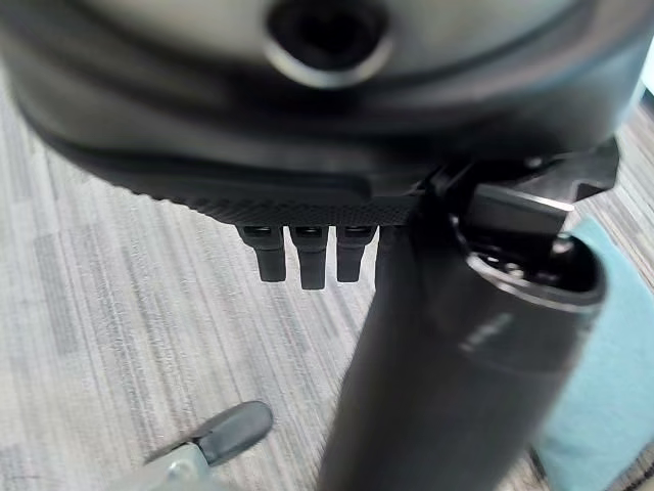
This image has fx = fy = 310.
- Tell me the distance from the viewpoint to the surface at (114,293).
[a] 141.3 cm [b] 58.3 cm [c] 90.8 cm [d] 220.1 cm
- [b]
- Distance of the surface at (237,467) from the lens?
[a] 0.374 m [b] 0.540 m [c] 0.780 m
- [b]
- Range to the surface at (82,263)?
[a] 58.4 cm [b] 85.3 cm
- [a]
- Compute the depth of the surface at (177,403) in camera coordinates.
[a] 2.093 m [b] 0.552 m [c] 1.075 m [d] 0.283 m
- [b]
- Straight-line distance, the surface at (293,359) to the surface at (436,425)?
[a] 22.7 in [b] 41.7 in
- [a]
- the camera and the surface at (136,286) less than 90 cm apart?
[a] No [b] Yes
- [b]
